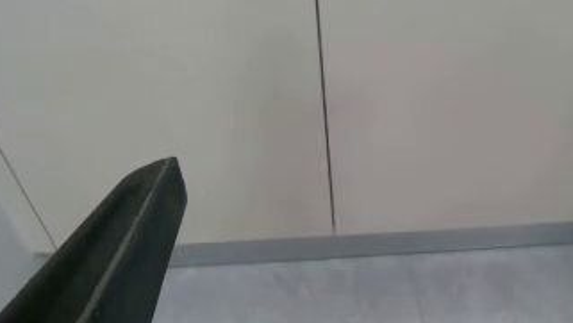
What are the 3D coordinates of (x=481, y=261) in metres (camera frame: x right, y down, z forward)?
(0.340, 0.173, 0.963)

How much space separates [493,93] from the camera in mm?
703

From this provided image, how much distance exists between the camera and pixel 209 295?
3.243 ft

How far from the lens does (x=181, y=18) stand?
657 millimetres

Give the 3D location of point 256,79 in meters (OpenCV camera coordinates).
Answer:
(-0.032, -0.097, 0.704)

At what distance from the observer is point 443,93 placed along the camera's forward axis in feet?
2.316

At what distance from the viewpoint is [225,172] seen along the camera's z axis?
0.805m

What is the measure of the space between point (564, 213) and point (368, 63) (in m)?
0.417

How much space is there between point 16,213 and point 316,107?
1.519 feet

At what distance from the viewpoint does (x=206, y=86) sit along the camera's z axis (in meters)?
0.714

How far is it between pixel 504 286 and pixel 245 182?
1.534ft

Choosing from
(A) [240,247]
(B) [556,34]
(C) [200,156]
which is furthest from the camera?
(A) [240,247]

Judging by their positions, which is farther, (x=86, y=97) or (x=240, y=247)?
(x=240, y=247)

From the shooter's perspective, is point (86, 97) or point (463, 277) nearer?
point (86, 97)

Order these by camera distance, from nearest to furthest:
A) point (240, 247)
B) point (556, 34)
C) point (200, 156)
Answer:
point (556, 34) < point (200, 156) < point (240, 247)

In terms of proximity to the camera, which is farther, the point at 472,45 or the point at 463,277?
the point at 463,277

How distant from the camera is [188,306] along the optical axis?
0.976 meters

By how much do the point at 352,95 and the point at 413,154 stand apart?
0.426 feet

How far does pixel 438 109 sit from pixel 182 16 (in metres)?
0.324

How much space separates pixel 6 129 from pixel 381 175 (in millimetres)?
484

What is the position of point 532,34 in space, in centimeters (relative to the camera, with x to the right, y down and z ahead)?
(28.7, -14.8, 64.7)

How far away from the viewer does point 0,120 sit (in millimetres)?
756

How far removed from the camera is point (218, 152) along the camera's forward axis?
0.781 metres
